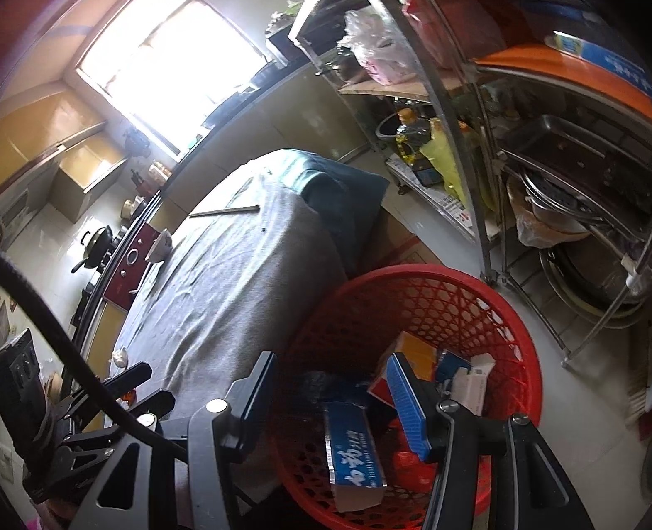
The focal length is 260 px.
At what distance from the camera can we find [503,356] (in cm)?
16.2

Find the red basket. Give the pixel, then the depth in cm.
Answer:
(513, 329), 14.0 cm

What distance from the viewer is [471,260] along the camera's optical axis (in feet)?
2.511

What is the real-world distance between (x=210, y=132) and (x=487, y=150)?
1549mm

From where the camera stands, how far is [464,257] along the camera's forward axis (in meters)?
0.791

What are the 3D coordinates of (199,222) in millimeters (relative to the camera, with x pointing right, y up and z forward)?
(-334, 118, 615)

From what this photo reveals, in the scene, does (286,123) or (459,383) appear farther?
(286,123)

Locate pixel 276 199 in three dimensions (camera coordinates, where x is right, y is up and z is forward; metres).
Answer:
(-0.062, 0.083, 0.311)

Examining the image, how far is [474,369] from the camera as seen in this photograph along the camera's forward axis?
0.189 meters

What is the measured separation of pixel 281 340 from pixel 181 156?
2.284 meters

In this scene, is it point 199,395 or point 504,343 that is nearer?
point 504,343

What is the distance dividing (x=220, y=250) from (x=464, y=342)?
0.369 m

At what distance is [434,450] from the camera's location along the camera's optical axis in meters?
0.055

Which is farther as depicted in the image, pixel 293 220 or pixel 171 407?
pixel 293 220

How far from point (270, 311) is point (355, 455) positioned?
141 millimetres

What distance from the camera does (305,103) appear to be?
1.318 metres

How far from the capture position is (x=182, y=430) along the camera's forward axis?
0.061 meters

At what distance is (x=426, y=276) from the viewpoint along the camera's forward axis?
0.216 m
